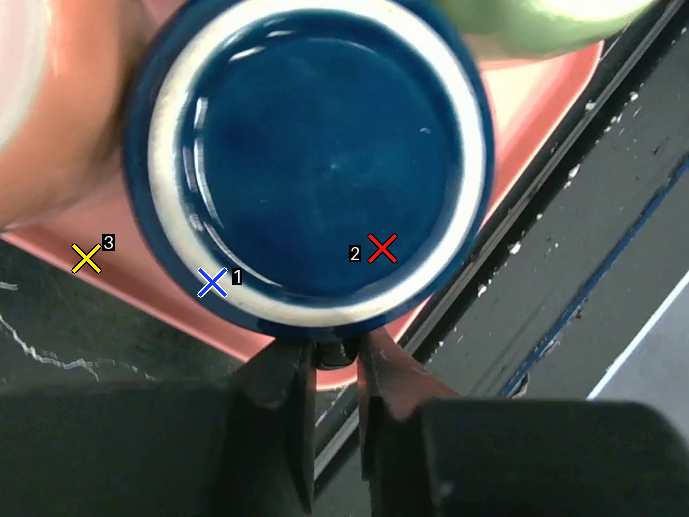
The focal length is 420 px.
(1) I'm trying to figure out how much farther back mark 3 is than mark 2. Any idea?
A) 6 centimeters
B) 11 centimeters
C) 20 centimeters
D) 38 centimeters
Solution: A
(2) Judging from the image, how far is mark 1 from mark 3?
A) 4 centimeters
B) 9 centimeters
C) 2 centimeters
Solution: B
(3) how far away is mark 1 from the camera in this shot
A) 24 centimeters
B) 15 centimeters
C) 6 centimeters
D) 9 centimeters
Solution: D
